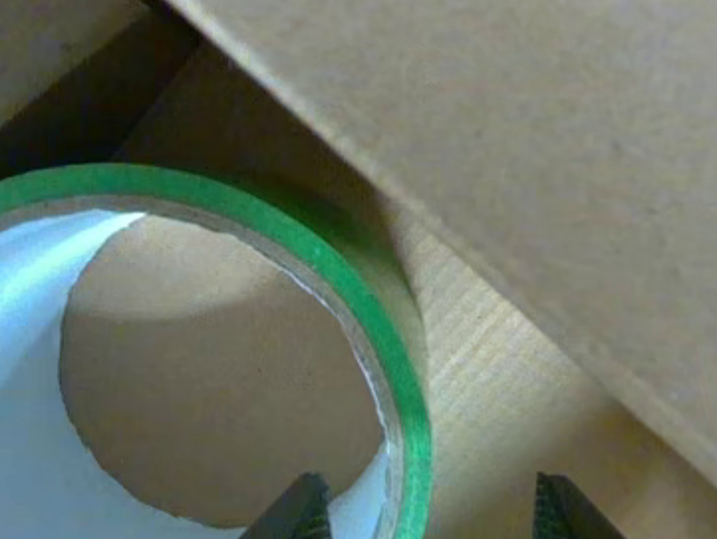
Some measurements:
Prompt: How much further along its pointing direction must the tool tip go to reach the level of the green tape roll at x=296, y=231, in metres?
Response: 0.012m or so.

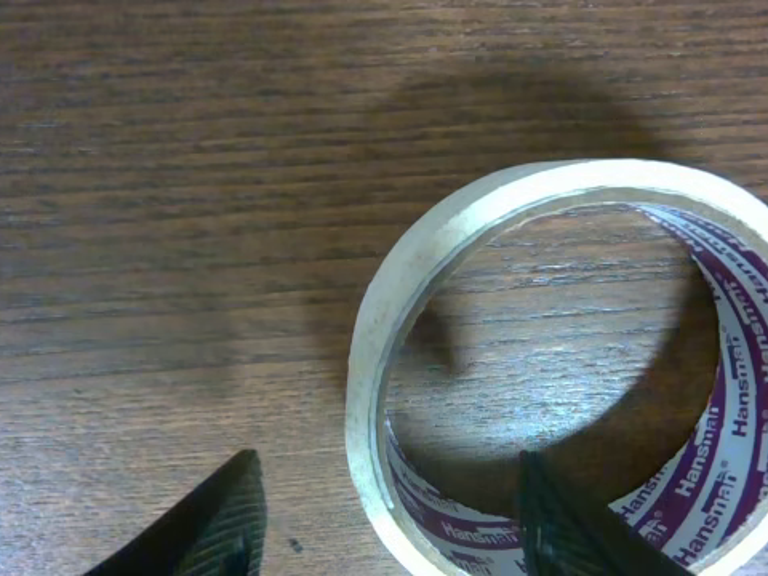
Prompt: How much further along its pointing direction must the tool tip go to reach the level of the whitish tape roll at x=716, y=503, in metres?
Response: 0.008m or so.

